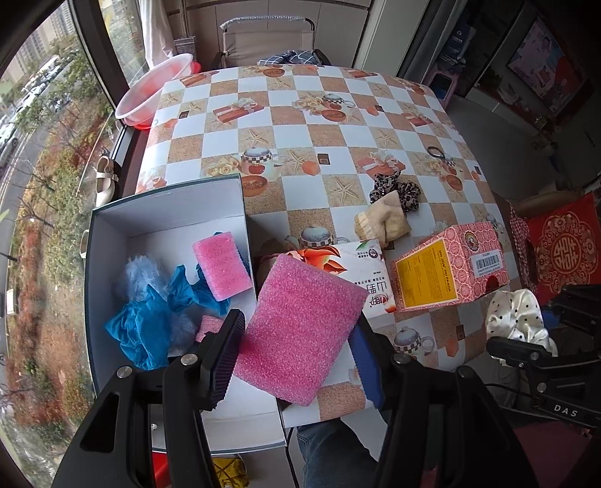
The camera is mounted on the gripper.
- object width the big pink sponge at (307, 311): 4.4cm
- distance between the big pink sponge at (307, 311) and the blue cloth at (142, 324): 18.8cm
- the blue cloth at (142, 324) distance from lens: 19.0cm
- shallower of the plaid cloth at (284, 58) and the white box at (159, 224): the white box
